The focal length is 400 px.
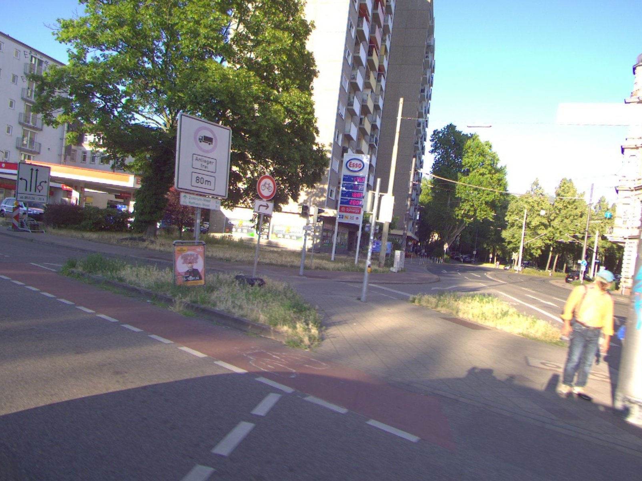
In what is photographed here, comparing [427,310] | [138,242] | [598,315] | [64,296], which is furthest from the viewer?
[138,242]

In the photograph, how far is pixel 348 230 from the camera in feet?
165

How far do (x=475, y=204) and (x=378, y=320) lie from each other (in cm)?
6673

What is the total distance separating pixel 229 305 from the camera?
301 inches

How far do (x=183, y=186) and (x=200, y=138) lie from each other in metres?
2.90

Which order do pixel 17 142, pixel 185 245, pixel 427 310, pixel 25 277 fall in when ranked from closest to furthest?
pixel 25 277 → pixel 427 310 → pixel 185 245 → pixel 17 142

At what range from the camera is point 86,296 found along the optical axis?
7843 mm

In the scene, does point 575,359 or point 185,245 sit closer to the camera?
point 575,359

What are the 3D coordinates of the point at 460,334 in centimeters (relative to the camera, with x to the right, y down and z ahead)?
(302, 195, 831)

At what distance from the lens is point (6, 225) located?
23955 millimetres

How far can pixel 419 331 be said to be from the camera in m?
8.09

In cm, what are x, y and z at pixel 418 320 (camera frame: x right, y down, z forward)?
(234, 185, 932)

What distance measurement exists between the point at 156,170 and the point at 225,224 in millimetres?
21350

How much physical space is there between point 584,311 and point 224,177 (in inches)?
298

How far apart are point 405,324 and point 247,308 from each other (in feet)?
11.5

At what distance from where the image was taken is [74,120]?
64.0 feet

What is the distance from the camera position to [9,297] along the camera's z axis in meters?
6.96

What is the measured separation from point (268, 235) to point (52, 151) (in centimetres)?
3252

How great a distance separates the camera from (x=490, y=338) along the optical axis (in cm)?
830

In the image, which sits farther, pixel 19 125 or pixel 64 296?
pixel 19 125

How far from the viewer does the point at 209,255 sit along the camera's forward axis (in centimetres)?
1941

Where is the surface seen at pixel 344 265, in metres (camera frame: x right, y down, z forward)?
(1.39, 1.40, 23.31)
